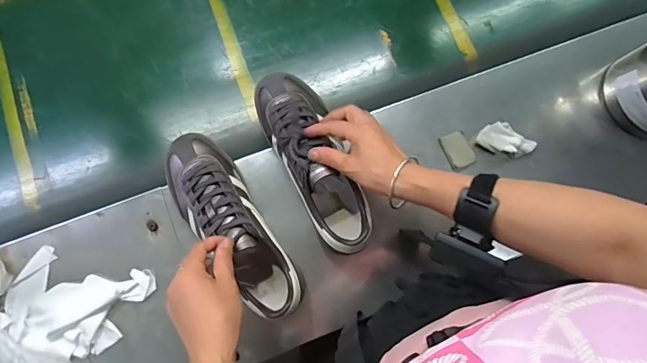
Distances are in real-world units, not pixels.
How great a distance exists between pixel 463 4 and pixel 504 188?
1.497 feet

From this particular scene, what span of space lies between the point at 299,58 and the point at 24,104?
0.434 metres

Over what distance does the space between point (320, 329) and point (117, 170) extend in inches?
15.13

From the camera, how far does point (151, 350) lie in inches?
22.38

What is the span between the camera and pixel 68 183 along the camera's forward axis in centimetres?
62.0

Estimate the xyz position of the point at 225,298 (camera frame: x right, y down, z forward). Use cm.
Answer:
(-9.3, 11.0, 39.9)

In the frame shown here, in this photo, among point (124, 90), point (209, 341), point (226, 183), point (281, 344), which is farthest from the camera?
point (124, 90)

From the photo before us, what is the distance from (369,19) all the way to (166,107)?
0.357 metres

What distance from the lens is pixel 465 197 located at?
0.405m

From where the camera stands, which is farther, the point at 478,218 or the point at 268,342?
the point at 268,342

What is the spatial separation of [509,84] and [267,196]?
40.0 cm

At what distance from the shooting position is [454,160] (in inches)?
24.04

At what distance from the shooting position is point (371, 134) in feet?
1.496

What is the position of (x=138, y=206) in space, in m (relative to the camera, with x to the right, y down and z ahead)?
(-0.262, 0.034, 0.588)

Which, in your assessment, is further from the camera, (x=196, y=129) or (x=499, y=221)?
(x=196, y=129)

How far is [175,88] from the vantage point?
2.110 ft

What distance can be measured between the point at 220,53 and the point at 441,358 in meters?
0.551

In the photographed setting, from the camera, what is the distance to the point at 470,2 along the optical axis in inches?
27.95

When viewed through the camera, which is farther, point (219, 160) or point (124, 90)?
point (124, 90)

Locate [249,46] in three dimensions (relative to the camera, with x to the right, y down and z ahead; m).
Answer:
(-0.120, -0.220, 0.657)

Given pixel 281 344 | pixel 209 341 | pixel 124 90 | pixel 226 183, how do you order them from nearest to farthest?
pixel 209 341 < pixel 226 183 < pixel 281 344 < pixel 124 90

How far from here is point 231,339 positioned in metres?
0.380

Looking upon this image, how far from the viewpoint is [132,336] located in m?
0.567
